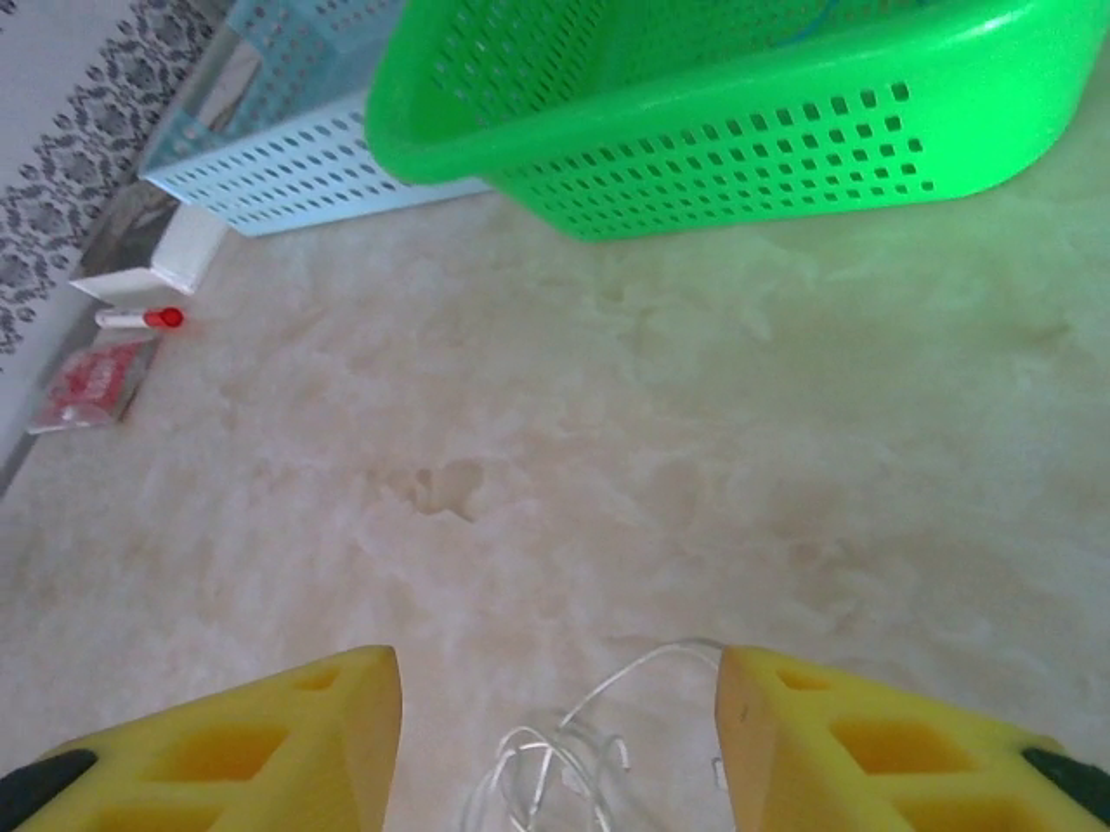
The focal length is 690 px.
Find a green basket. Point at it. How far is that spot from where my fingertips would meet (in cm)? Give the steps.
Where the fingertips would meet: pixel (560, 680), depth ≈ 9.3 cm
Green basket: pixel (626, 117), depth ≈ 18.2 cm
Forward = object depth - fingertip depth = 18.2 - 9.3 = 8.9 cm
Right of the fingertips ≈ 1.9 cm
Down from the fingertips ≈ -11.8 cm
Distance = √(forward² + right² + down²) = √(8.9² + 1.9² + (-11.8)²) = 14.9 cm
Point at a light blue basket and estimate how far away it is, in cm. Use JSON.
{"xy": [261, 143], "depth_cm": 37.6}
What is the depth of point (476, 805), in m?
0.23
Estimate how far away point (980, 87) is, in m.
0.17
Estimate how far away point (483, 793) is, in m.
0.23
